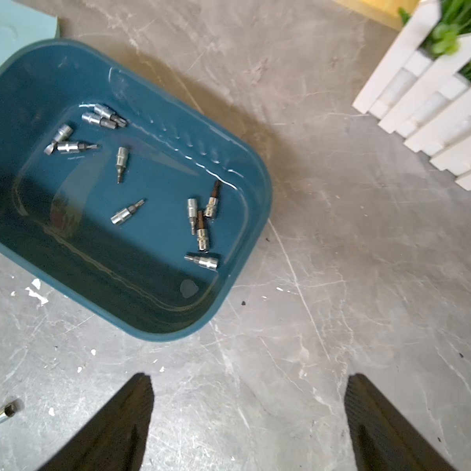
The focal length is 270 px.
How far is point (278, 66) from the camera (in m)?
0.32
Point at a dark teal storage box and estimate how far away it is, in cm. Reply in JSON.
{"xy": [34, 201], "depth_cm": 26.2}
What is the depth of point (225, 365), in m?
0.26
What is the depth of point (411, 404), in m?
0.27
